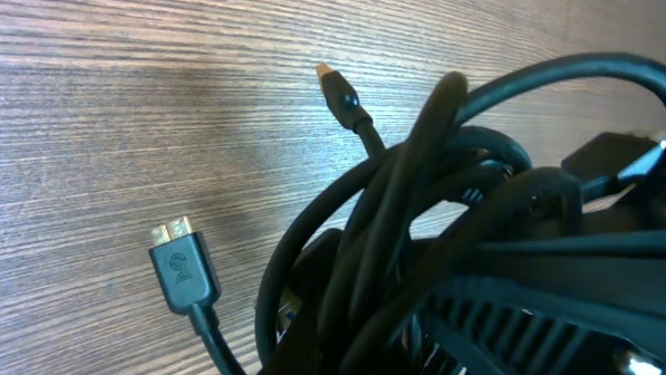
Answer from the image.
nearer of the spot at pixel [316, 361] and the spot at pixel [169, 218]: the spot at pixel [316, 361]
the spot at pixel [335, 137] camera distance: 20 cm
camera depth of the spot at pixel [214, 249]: 17 cm
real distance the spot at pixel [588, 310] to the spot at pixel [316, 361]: 6 cm
